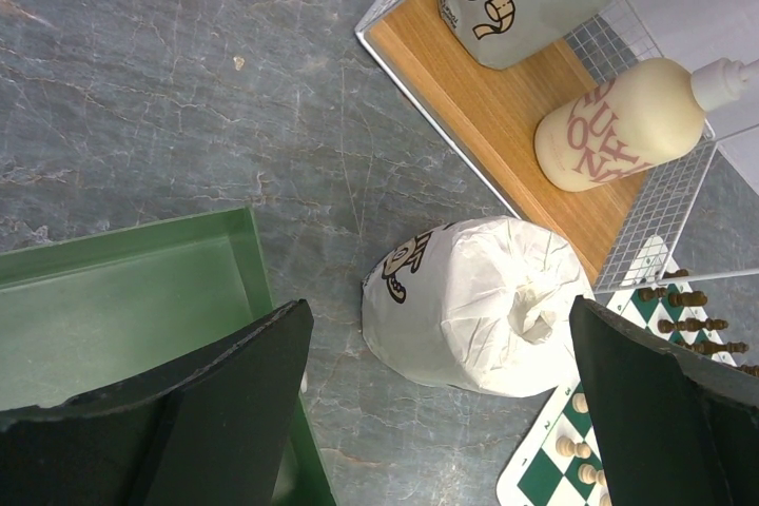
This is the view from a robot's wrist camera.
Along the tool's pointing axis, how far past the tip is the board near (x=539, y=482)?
approximately 0.011 metres

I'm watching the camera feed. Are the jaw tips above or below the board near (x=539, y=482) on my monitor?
above

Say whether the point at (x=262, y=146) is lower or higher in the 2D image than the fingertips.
higher

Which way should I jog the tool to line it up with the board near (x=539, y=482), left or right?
right

